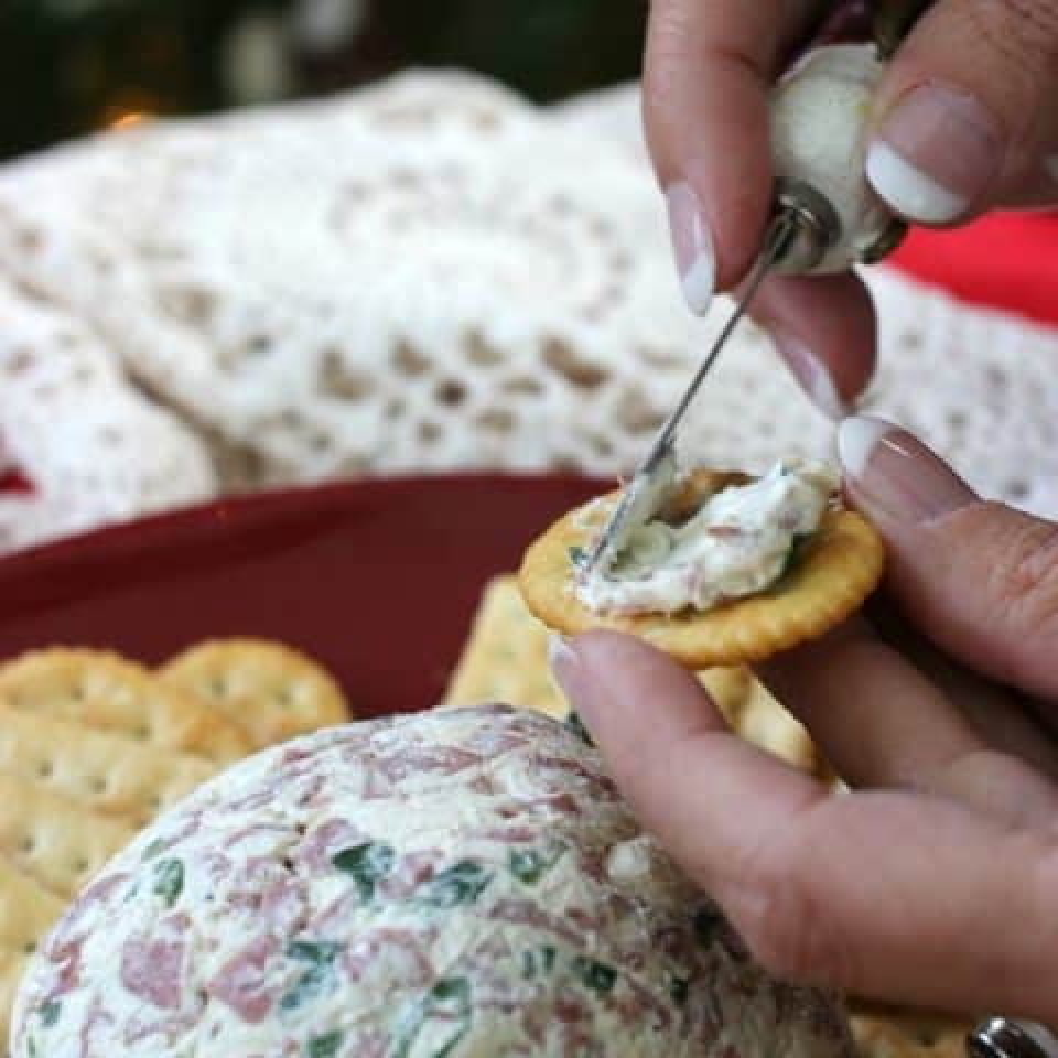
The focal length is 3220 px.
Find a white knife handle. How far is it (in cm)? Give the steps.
Pixel: (832, 153)
Edge pixels: (818, 49), (847, 270)
Apparent size = sqrt((847 - 818)**2 + (270 - 49)**2) = 223 px
Physical size ~ 3.2 cm
Depth = focal length * physical size / apparent size = 3220 * 3.2 / 223 = 46.2 cm
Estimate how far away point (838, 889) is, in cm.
36.7
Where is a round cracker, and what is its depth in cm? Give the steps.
Pixel: (735, 620)
Edge pixels: (519, 580), (876, 585)
Apparent size = sqrt((876 - 519)**2 + (585 - 580)**2) = 357 px
Physical size ~ 4.5 cm
Depth = focal length * physical size / apparent size = 3220 * 4.5 / 357 = 40.6 cm
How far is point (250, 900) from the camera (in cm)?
41.0
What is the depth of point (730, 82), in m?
0.477
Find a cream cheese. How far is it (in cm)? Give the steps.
Pixel: (708, 543)
Edge pixels: (578, 598), (836, 488)
Apparent size = sqrt((836 - 578)**2 + (598 - 488)**2) = 280 px
Physical size ~ 3.6 cm
Depth = focal length * physical size / apparent size = 3220 * 3.6 / 280 = 41.4 cm
